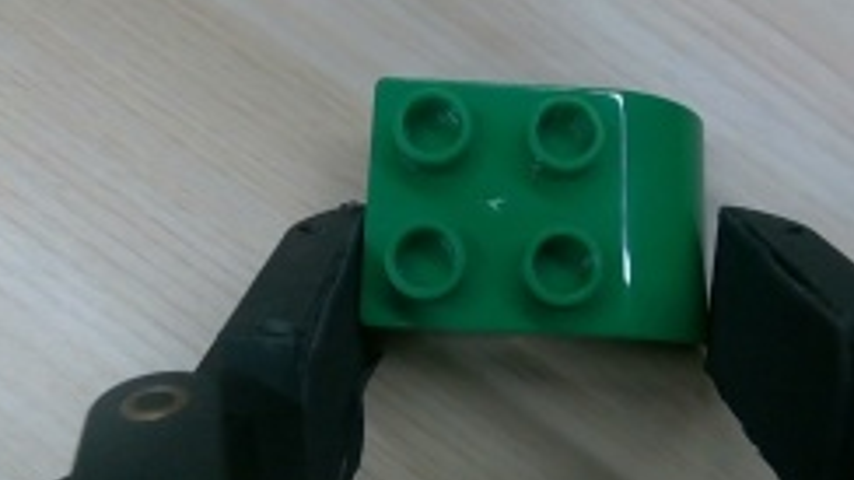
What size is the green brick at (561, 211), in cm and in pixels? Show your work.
Physical size ≈ 3.9 cm
Edge pixels: (370, 202), (702, 218)
Size in the image = √((702 - 370)² + (218 - 202)²) = 332 px
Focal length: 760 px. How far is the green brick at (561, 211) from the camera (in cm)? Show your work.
Depth = focal length × physical size / size in the image = 760 × 3.9 / 332 = 8.9 cm
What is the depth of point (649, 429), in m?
0.110
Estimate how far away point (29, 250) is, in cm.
11.2
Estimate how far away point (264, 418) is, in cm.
6.7
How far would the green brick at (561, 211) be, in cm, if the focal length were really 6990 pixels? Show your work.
Depth = focal length × physical size / size in the image = 6990 × 3.9 / 332 = 82.1 cm
